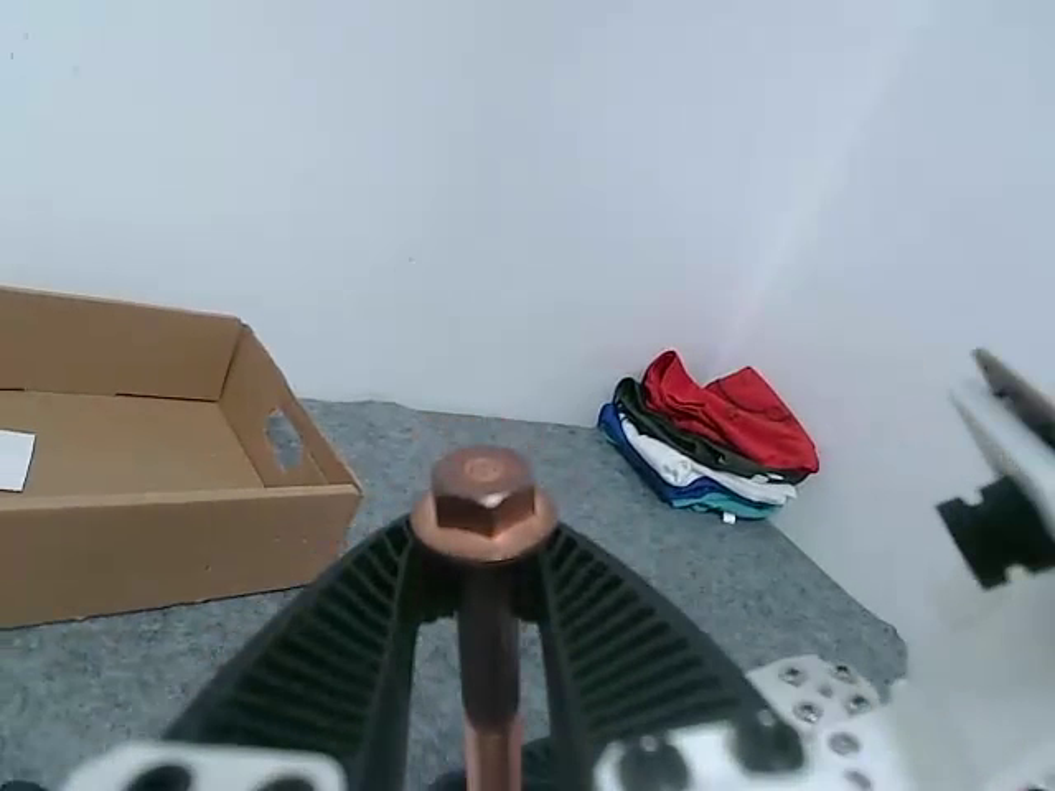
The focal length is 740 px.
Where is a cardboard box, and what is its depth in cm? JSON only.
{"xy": [159, 501], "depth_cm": 31.5}
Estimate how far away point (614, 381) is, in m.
0.765
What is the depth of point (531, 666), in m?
0.427
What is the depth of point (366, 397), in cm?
61.6
